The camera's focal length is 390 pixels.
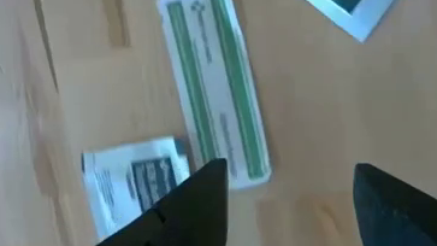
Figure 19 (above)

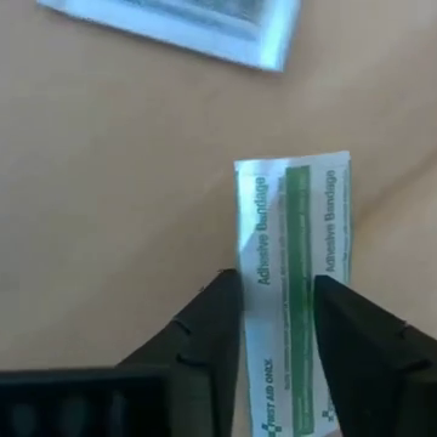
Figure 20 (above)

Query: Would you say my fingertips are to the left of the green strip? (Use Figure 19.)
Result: no
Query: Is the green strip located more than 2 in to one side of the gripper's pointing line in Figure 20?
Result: no
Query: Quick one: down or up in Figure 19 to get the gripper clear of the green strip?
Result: down
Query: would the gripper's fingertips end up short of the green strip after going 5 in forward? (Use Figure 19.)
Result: no
